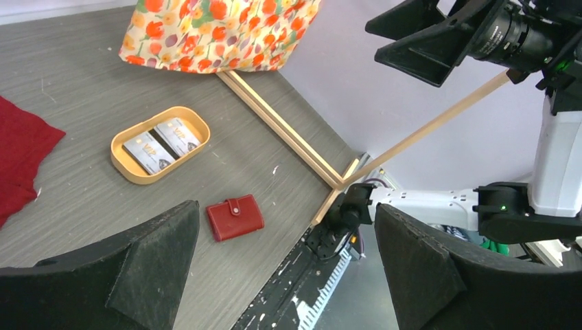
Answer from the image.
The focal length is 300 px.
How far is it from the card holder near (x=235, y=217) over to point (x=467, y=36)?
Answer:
19 in
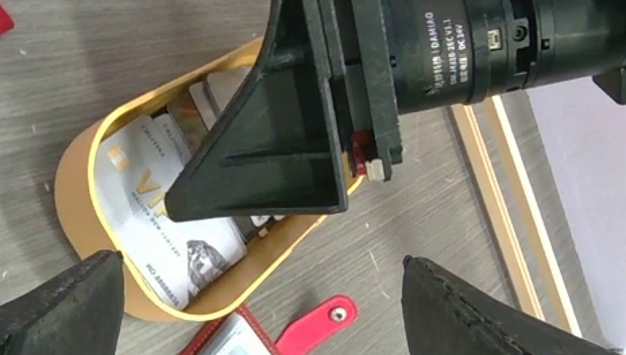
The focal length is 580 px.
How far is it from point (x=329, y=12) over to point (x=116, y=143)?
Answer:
5 in
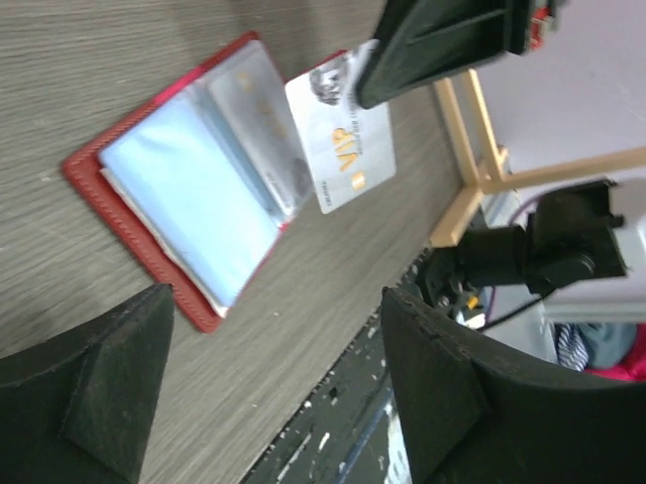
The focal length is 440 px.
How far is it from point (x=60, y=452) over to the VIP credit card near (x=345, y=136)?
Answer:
8 in
